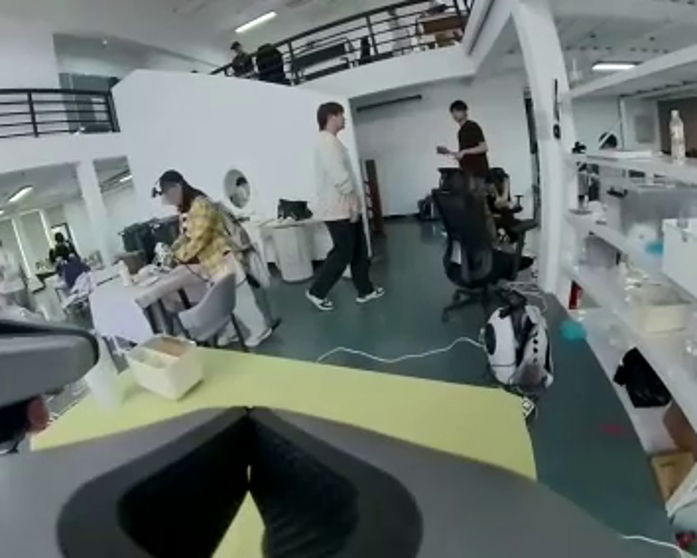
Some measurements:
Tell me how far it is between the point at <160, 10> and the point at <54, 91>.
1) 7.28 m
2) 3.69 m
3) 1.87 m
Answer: 2
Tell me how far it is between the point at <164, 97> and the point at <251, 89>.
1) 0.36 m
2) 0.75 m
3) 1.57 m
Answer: 3
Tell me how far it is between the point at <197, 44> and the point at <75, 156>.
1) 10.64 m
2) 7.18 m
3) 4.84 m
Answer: 3
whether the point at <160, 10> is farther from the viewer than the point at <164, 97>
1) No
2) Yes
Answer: 2
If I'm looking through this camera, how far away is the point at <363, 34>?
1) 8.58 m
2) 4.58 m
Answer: 2
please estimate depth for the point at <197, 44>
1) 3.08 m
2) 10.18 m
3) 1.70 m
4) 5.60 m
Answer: 4
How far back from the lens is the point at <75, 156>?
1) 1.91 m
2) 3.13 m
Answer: 2
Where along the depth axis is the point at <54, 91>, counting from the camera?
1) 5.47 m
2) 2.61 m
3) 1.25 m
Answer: 2
